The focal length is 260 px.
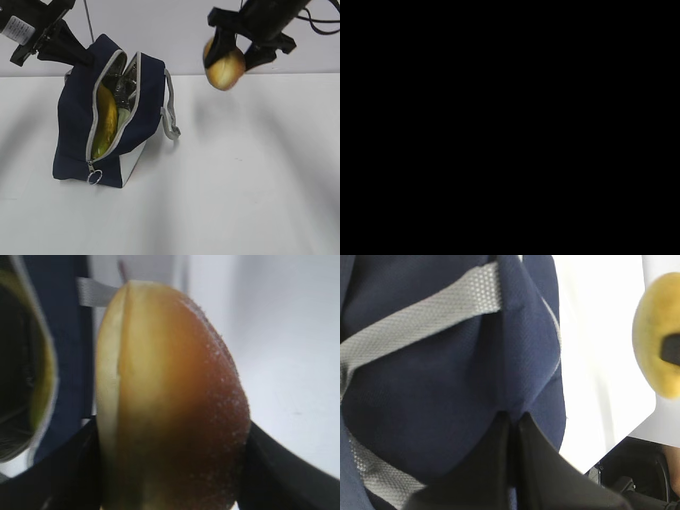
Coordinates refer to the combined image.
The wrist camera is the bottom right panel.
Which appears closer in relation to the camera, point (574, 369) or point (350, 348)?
point (350, 348)

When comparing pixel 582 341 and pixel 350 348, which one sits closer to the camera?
pixel 350 348

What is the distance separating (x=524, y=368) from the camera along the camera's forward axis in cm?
11.3

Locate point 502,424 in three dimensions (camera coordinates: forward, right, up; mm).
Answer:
(102, -3, -20)

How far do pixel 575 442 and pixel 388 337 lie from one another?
48.2 centimetres

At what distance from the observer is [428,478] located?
0.133 m

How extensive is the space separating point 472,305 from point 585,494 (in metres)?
0.079

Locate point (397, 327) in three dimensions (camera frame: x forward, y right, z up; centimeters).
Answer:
(11.0, -4.7, 1.9)

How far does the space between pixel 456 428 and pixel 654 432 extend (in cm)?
85.1

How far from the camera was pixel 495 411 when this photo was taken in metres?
0.130

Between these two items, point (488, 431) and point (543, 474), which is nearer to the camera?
point (543, 474)

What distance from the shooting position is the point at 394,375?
12.2 centimetres

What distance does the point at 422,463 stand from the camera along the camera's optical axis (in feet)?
0.430

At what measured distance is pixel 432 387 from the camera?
12.5 cm

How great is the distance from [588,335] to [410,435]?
0.499 meters

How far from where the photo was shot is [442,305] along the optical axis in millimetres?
107

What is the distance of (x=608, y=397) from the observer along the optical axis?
0.613 m
